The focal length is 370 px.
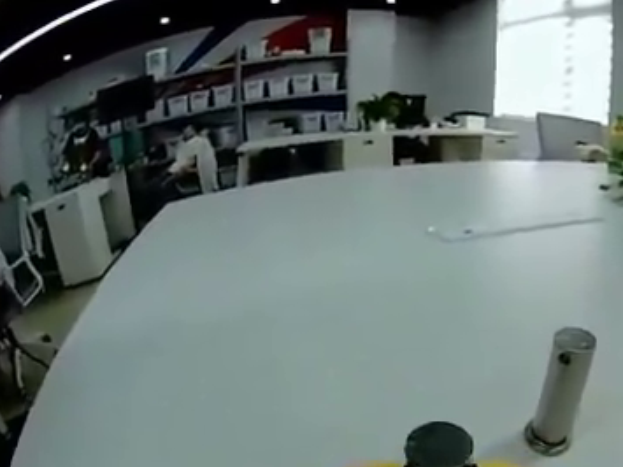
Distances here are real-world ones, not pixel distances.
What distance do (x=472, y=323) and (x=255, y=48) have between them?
17.098 feet

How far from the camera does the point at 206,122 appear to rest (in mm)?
4790

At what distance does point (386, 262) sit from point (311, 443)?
235mm

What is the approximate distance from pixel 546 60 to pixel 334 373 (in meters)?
3.823

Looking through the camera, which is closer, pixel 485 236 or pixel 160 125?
pixel 485 236

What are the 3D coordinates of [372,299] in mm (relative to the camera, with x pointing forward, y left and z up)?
(309, -52, -56)

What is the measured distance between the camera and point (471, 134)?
2935mm

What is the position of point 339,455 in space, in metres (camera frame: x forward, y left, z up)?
(0.161, -0.008, -0.108)

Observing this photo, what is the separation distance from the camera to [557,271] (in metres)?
0.309

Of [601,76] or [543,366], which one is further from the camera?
[601,76]

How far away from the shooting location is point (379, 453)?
6.17 inches

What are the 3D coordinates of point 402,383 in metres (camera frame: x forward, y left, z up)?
(0.203, -0.052, -0.089)

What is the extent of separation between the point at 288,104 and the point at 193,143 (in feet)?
4.765

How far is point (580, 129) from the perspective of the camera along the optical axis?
138.8 centimetres

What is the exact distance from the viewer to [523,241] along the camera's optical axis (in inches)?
15.48

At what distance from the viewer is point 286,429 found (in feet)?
0.605

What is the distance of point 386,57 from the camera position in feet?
15.922

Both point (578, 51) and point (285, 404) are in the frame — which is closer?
point (285, 404)

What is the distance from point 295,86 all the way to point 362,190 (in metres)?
4.469

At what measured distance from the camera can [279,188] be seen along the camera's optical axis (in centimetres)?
85.8

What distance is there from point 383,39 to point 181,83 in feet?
9.357

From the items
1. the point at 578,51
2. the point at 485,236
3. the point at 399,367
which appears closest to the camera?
the point at 399,367

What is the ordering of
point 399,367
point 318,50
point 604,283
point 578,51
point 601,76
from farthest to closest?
point 318,50 → point 578,51 → point 601,76 → point 604,283 → point 399,367
